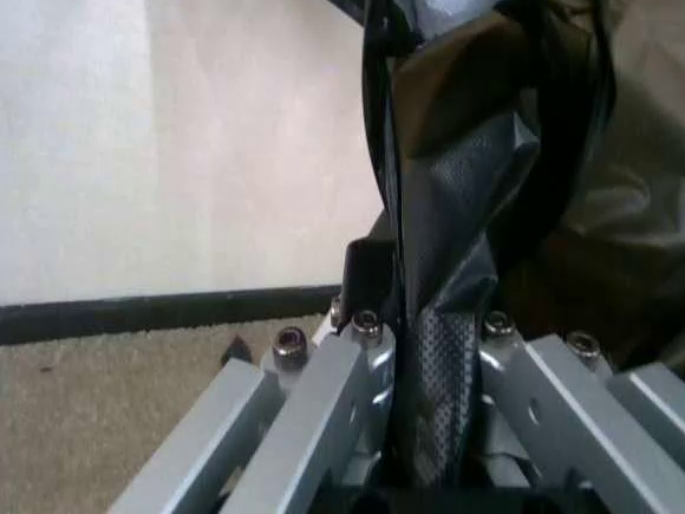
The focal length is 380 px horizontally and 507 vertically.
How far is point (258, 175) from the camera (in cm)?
44.8
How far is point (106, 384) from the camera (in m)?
0.47
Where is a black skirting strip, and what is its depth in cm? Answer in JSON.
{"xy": [38, 321], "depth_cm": 44.6}
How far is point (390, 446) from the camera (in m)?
0.10
